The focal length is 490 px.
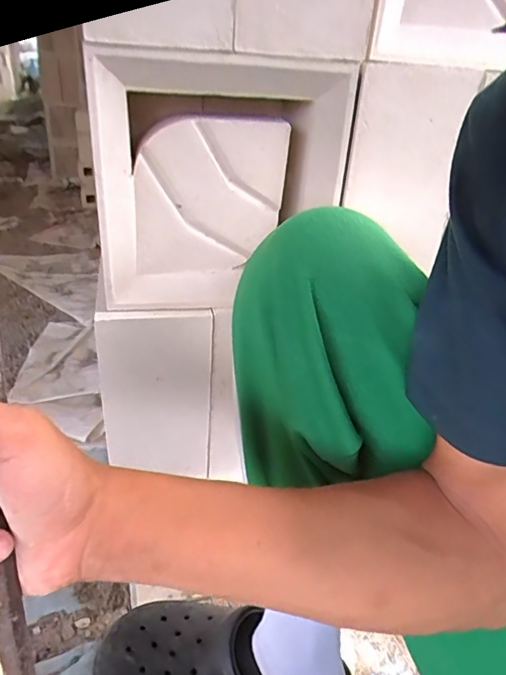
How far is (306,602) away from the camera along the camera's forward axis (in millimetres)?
261

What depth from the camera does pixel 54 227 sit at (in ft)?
5.697

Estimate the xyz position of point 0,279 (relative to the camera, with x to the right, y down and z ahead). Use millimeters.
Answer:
(-697, -160, 1353)

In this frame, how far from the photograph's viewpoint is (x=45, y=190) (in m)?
2.040

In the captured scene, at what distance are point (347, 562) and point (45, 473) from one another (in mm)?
163

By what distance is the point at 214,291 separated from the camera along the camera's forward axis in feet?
1.471

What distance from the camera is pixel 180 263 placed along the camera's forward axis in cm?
43.5

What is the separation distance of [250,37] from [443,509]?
34.5 centimetres

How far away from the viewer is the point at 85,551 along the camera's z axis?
23.4 cm

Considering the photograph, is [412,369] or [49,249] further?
[49,249]

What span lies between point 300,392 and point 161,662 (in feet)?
1.145

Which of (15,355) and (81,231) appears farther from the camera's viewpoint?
(81,231)

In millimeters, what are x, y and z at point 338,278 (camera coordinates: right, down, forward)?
(56, -39, 325)

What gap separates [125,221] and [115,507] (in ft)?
0.826

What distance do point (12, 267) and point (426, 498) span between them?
1.427 meters

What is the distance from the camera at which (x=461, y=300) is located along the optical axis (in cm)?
27.5

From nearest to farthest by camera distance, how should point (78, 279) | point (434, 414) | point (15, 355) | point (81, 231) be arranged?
point (434, 414) → point (15, 355) → point (78, 279) → point (81, 231)

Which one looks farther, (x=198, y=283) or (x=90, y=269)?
(x=90, y=269)

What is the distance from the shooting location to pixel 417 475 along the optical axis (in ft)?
1.016

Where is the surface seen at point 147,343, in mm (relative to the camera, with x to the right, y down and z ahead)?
(-92, 6, 429)

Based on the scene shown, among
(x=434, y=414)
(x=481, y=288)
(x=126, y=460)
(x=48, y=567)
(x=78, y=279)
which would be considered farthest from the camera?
(x=78, y=279)

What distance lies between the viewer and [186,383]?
46.9cm

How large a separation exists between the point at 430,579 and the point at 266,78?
350 millimetres
